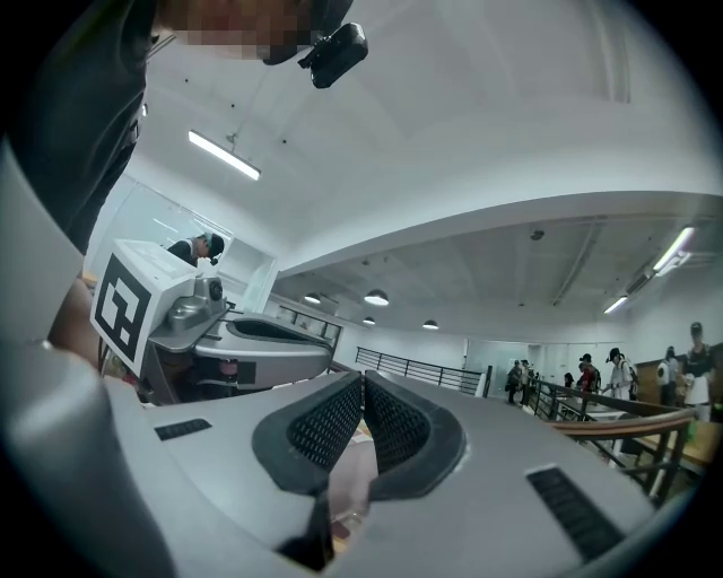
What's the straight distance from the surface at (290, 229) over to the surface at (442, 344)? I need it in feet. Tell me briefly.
roughly 20.1 feet

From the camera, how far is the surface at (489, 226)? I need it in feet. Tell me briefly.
It's 3.4 feet away.

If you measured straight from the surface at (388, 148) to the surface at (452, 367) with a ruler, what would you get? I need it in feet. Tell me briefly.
The distance is about 21.5 feet.

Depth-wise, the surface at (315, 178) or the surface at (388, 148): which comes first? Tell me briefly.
The surface at (388, 148), it seems.

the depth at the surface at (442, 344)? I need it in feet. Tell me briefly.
It's about 19.0 feet away.

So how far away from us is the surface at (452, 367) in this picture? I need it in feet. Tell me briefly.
Approximately 17.6 feet.

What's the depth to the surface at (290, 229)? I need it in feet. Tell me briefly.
I'd say 11.8 feet.

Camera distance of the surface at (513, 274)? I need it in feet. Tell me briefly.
It's about 10.8 feet away.

